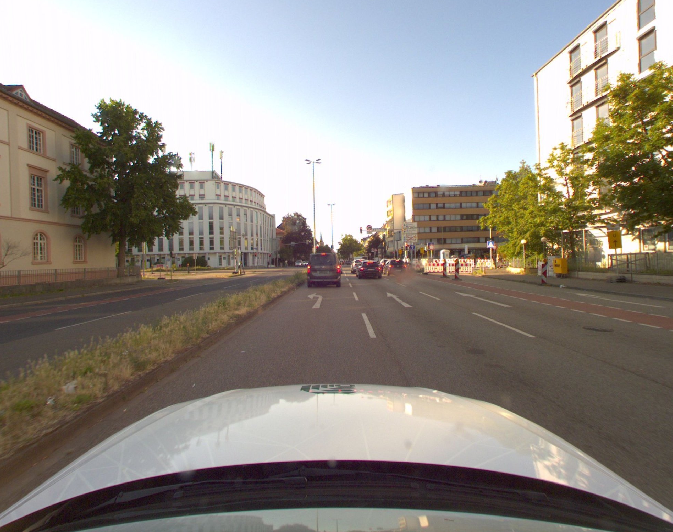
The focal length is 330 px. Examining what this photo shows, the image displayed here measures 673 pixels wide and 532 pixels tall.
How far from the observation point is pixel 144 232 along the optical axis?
26081mm

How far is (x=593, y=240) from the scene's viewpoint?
2666 centimetres

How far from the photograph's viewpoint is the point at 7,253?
20895 millimetres

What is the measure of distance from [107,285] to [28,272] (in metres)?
4.83

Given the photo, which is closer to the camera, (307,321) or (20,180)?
(307,321)

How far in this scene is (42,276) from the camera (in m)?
23.3

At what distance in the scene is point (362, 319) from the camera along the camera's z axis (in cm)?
838

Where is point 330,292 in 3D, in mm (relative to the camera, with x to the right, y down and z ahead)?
(-305, 1204, 15427)

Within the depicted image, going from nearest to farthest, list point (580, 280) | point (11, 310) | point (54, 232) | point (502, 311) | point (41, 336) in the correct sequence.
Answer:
point (41, 336), point (502, 311), point (11, 310), point (580, 280), point (54, 232)

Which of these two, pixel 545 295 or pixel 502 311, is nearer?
pixel 502 311

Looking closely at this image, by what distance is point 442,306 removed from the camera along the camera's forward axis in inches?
411

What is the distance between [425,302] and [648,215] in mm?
14321

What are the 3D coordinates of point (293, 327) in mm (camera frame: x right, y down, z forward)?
(-978, 1365, 7484)

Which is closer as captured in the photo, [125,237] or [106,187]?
[106,187]

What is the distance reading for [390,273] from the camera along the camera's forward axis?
30262 mm

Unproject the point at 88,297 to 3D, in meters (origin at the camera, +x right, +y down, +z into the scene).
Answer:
(-13.40, 1.69, 17.50)

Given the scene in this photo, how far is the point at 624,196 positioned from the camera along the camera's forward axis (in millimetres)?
15985

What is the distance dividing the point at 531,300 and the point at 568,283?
8.17 meters

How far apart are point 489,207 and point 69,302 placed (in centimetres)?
3240

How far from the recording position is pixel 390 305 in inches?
424

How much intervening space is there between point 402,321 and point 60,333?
26.0 feet

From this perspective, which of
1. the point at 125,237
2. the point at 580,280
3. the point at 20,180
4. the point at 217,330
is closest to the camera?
the point at 217,330

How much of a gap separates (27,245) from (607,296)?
109 feet
